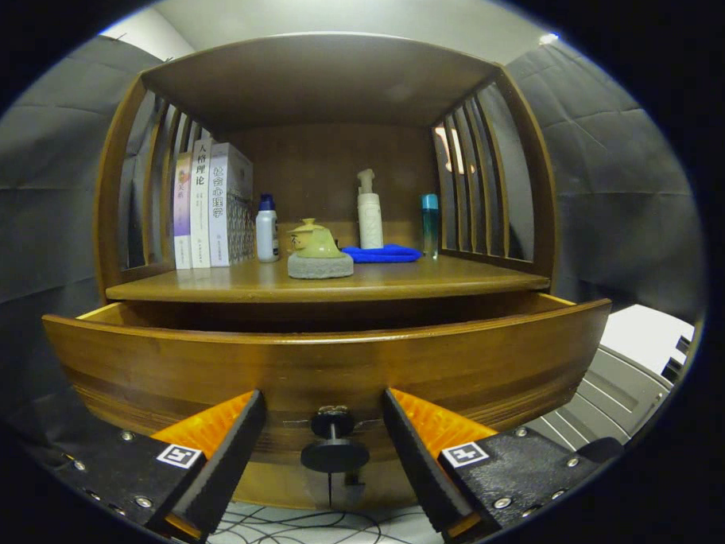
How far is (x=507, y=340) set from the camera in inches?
6.10

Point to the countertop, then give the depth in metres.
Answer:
(362, 285), 0.241 metres

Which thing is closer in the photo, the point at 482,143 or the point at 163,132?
the point at 163,132

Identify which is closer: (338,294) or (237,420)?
(237,420)

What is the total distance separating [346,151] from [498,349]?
553 mm

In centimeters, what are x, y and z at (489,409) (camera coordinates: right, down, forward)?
(10.7, 12.1, 16.2)

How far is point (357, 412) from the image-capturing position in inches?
5.65

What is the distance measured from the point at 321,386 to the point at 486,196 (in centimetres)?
40.5

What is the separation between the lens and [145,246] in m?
0.279

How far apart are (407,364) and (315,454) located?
7.9cm

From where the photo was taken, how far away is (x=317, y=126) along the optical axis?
52.1cm

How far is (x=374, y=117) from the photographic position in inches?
19.62

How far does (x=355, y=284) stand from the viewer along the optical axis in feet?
0.806

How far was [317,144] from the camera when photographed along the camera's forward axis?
1.734 ft

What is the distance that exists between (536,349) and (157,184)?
523mm

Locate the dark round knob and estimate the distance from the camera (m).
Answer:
(334, 452), 0.100 m

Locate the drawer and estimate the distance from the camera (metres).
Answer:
(323,368), 0.137 metres

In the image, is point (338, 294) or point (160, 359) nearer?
point (160, 359)

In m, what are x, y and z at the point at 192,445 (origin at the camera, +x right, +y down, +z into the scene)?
(-0.065, 0.081, 0.064)

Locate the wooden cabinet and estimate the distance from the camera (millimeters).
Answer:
(323, 91), 365 millimeters

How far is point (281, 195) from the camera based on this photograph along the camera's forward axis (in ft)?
1.756
